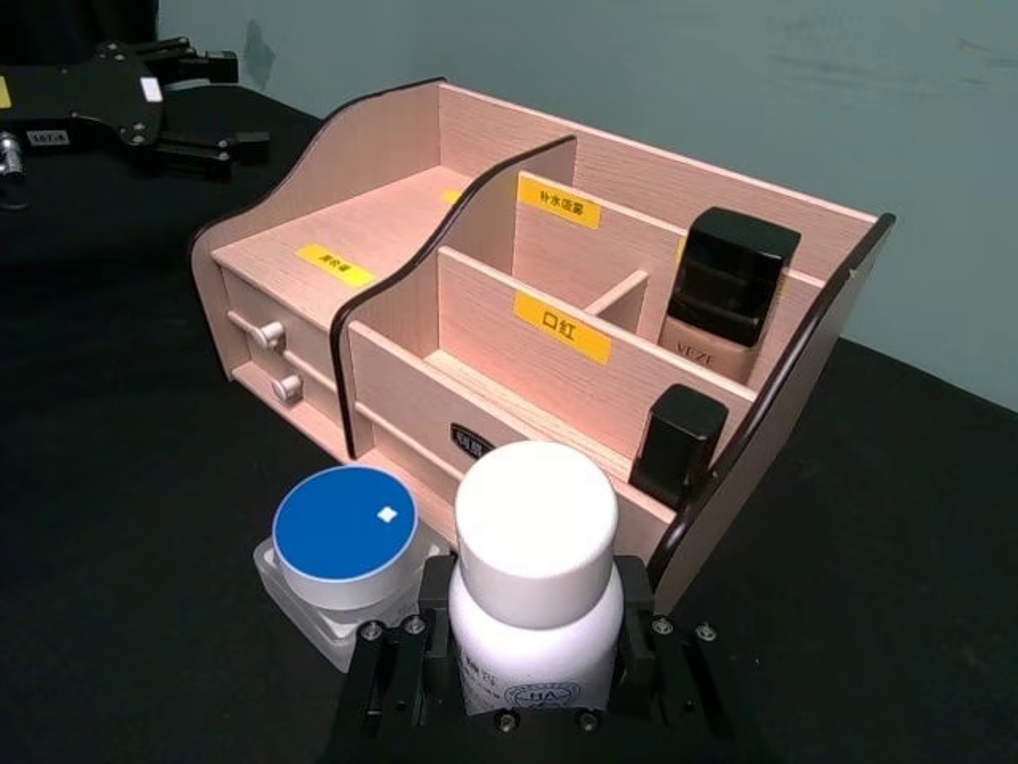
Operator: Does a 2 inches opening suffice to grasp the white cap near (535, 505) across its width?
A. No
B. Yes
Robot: B
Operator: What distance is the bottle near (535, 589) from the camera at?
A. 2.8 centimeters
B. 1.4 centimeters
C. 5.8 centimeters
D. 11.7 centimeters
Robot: D
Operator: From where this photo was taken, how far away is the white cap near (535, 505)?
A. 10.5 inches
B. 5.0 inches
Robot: B
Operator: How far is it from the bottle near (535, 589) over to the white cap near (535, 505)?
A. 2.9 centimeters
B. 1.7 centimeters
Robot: B
